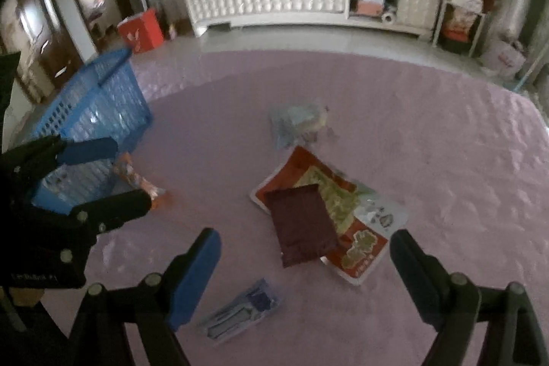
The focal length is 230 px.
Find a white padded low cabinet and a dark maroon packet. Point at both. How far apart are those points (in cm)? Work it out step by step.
White padded low cabinet: at (304, 1), depth ≈ 118.8 cm
Dark maroon packet: at (302, 226), depth ≈ 20.5 cm
Gap across the image ≈ 108.8 cm
Depth gap = 118.8 - 20.5 = 98.3 cm
Distance = sqrt(gap across the image^2 + depth gap^2) = sqrt(108.8^2 + 98.3^2) = 146.6 cm
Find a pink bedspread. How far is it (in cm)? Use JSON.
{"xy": [437, 144], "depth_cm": 25.9}
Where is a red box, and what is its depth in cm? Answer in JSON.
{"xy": [140, 30], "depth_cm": 127.5}
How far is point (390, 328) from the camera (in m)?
0.156
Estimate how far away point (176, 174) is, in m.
0.254
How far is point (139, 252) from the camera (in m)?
0.200
